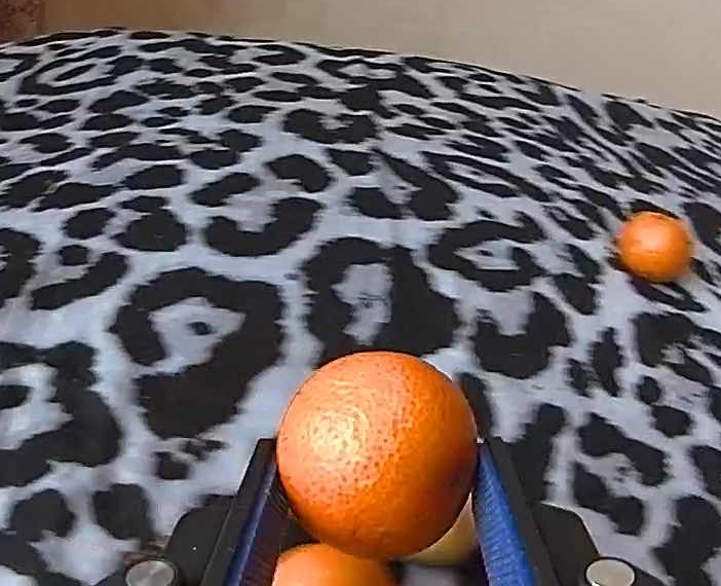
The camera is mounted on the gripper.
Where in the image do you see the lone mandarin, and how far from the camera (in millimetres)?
(656, 244), 295 millimeters
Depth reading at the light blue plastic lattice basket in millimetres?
I can't answer that: there isn't a light blue plastic lattice basket in the photo.
